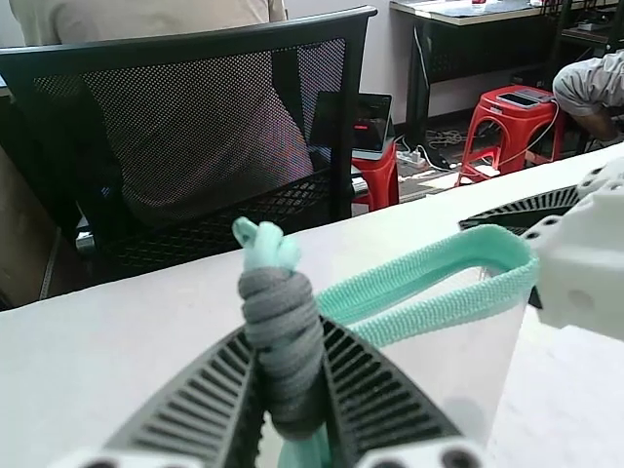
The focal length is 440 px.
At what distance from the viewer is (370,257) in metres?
0.424

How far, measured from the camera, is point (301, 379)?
9.8 centimetres

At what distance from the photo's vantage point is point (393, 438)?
0.265 feet

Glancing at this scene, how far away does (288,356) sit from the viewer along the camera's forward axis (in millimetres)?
98

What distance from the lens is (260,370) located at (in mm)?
102

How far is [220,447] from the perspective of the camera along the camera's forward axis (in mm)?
80

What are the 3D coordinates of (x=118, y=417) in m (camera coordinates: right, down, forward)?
(-0.130, 0.134, 0.316)

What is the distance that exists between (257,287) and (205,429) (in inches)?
1.25

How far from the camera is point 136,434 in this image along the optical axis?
80mm

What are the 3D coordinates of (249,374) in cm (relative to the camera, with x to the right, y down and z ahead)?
(-1.2, 3.2, 9.8)

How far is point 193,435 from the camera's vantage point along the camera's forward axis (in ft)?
0.266

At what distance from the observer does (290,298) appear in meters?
0.102

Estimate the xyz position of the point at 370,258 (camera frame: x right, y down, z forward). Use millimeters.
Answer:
(65, 29, 423)
